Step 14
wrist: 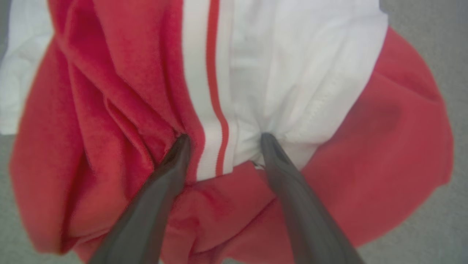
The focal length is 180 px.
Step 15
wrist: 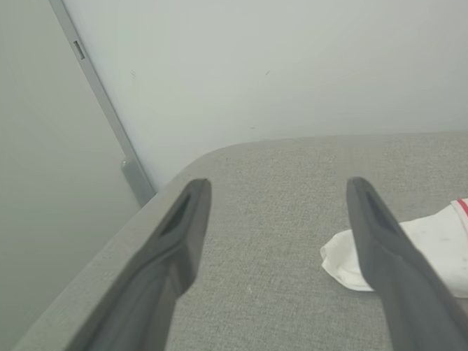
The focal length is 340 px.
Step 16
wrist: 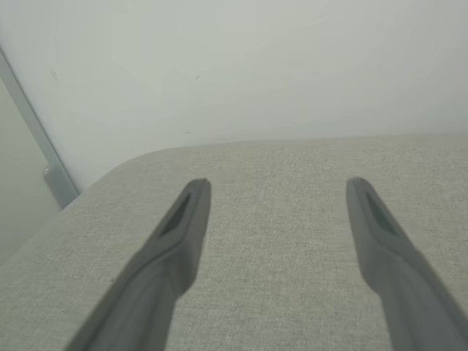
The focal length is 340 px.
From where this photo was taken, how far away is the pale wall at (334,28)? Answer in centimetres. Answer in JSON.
{"value_cm": 49.7}
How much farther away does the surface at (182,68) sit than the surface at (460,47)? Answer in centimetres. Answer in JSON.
{"value_cm": 17.0}
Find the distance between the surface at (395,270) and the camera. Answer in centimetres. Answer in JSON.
{"value_cm": 6.9}
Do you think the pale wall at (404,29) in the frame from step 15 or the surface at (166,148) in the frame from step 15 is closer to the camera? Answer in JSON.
{"value": "pale wall at (404,29) in the frame from step 15"}
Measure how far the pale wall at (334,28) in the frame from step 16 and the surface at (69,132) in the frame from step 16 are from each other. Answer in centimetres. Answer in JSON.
{"value_cm": 59.8}
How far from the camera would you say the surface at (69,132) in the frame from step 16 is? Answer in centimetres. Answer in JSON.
{"value_cm": 79.4}
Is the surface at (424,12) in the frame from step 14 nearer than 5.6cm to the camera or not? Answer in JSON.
{"value": false}
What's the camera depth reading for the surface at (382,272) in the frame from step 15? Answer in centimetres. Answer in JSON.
{"value_cm": 7.3}
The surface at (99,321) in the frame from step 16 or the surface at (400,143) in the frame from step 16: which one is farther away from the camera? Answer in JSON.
{"value": "surface at (400,143) in the frame from step 16"}
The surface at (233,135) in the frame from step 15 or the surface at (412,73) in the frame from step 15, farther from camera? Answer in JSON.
{"value": "surface at (233,135) in the frame from step 15"}
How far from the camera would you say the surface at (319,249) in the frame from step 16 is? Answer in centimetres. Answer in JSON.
{"value_cm": 24.4}
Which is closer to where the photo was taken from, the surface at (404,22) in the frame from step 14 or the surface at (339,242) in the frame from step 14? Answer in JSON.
{"value": "surface at (339,242) in the frame from step 14"}
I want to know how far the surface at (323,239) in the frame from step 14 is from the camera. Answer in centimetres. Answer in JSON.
{"value_cm": 5.4}
